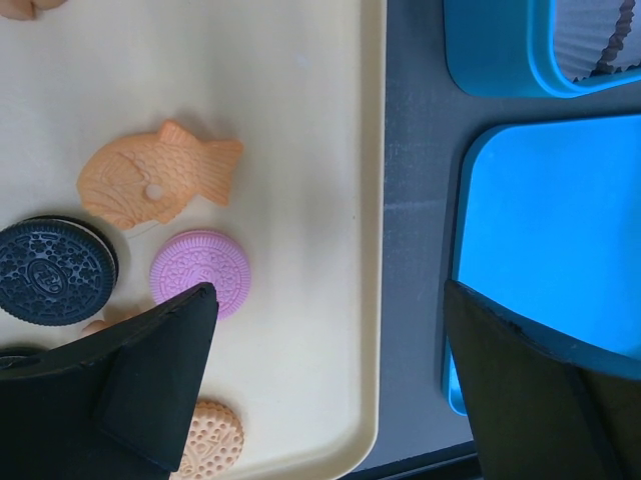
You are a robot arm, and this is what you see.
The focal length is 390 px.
Which is the farther of the round black cookie at (58, 262) and the fish-shaped orange cookie at (141, 179) from the gripper's fingertips?
round black cookie
which way from the gripper is the pink cookie at (198, 255) in the image, left or right?
left
To reach the fish-shaped orange cookie at (141, 179), which vertical direction in the picture must the pink cookie at (198, 255) travel?
up
